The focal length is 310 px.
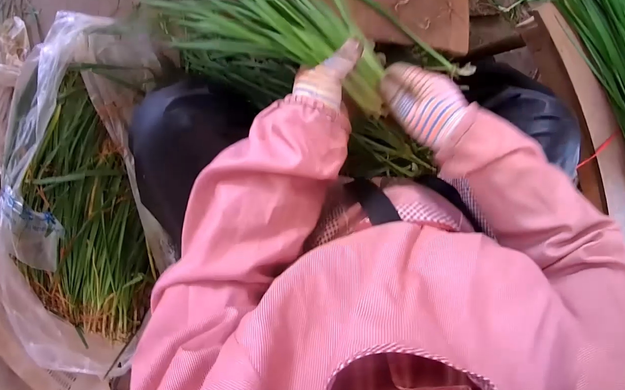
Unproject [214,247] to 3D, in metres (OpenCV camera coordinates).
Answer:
(-0.087, 0.046, 0.262)

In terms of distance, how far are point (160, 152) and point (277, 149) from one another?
0.406 feet

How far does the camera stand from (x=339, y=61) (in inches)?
11.47

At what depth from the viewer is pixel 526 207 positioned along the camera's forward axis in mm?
238

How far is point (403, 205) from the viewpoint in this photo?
326 millimetres

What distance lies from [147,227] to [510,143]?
0.54 metres

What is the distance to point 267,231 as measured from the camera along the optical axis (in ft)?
0.93

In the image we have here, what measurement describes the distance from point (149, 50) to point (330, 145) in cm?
40.9

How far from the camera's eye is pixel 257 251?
0.27 meters

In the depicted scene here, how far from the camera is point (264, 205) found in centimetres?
28.4

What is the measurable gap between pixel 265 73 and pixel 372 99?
279mm

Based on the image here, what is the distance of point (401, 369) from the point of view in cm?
15.7

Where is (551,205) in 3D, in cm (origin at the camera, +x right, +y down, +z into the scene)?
(21.9, 0.8, 22.3)

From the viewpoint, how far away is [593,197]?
41.7 cm

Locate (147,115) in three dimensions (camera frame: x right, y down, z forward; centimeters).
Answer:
(-17.0, -8.1, 27.7)

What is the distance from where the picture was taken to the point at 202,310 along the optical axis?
240 mm
